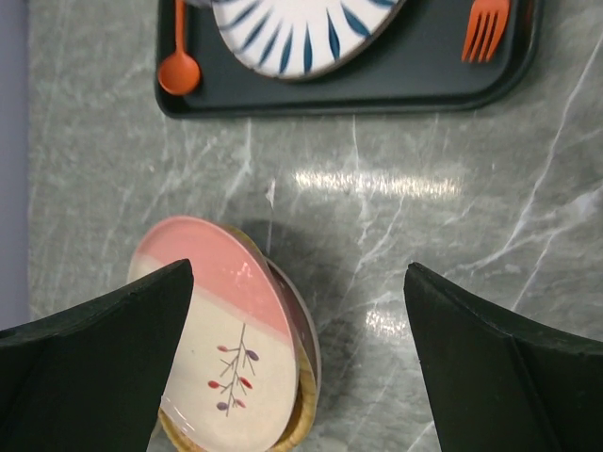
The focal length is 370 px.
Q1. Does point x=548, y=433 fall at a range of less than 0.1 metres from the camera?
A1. Yes.

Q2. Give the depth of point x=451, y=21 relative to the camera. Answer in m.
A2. 0.250 metres.

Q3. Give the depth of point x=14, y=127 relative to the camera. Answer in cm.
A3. 60.9 centimetres.

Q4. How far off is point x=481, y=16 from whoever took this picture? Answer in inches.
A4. 9.3 inches.

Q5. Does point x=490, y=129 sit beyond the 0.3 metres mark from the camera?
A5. No.

